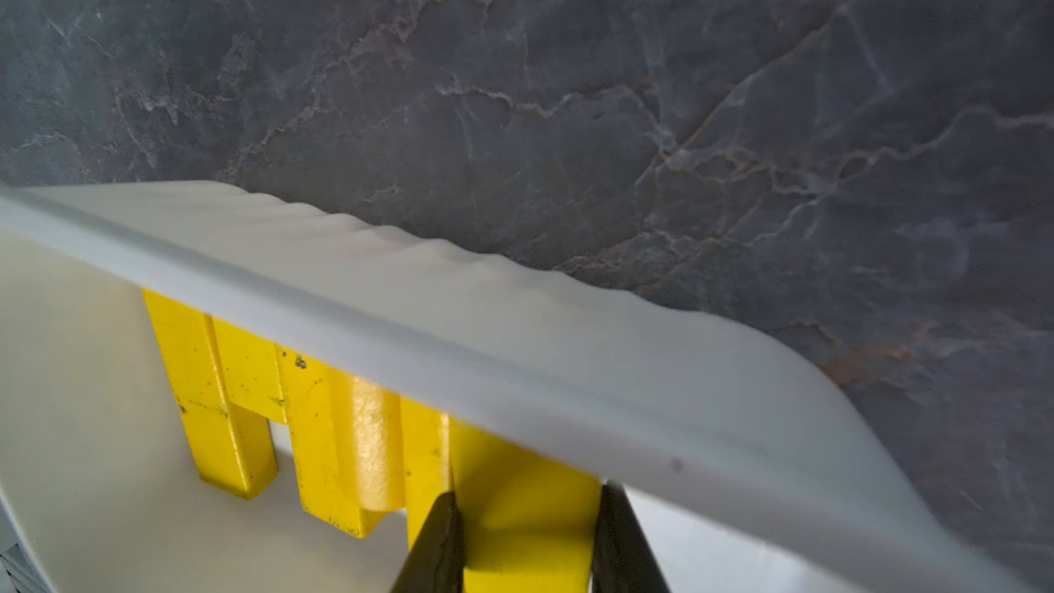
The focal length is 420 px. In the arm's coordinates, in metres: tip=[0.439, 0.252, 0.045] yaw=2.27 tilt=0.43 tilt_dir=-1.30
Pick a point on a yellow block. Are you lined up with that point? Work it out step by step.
Yellow block: pixel (526, 499)
Spot straight below the gripper: (520, 525)
Error right in the picture: about 0.004 m
Error up in the picture: about 0.014 m
Picture right, in the arm's axes = (cos(yaw), sin(yaw)) = (cos(2.27), sin(2.27)) = (-0.644, 0.765)
Picture up, in the arm's axes = (-sin(yaw), cos(yaw)) = (-0.765, -0.644)
Move = error right * picture right + error up * picture up = 0.004 * (-0.644, 0.765) + 0.014 * (-0.765, -0.644) = (-0.013, -0.006) m
New position = tip + move = (0.439, 0.252) + (-0.013, -0.006) = (0.426, 0.246) m
Distance to move = sqrt((-0.013)^2 + (-0.006)^2) = 0.014 m
Lined up (within 0.02 m)? 0.014 < 0.02, so yes
